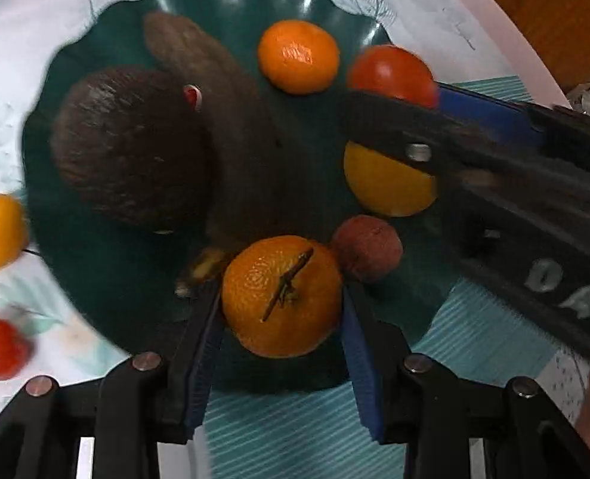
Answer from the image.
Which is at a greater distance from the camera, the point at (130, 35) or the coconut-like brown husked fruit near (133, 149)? The point at (130, 35)
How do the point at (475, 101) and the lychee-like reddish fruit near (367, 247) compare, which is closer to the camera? The point at (475, 101)
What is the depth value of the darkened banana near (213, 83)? Approximately 14.8 centimetres
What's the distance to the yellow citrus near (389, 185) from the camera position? Approximately 16.4 centimetres
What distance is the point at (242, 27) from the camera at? Approximately 19.8 centimetres
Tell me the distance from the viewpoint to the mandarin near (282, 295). Approximately 9.8 centimetres
